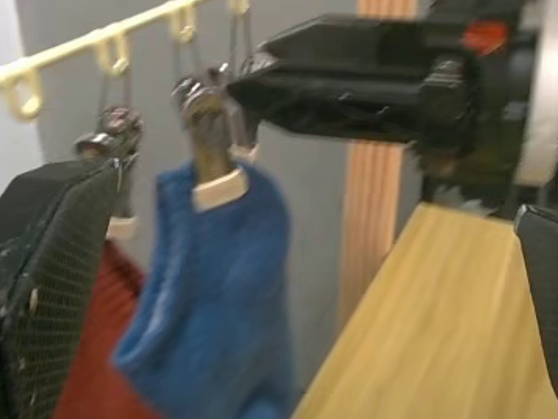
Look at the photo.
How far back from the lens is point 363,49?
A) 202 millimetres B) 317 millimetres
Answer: A)
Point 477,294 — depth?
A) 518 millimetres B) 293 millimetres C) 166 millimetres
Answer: A)
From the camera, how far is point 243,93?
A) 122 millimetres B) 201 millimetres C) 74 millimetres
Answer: B)
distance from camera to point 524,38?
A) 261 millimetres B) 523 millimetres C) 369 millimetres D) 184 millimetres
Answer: D)
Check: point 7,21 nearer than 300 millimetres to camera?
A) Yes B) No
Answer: B)
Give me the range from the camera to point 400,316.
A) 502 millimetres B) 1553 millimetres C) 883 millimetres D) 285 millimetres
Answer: A)
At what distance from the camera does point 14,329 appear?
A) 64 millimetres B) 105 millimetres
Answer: A)
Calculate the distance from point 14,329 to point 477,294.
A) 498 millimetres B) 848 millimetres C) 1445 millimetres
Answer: A)
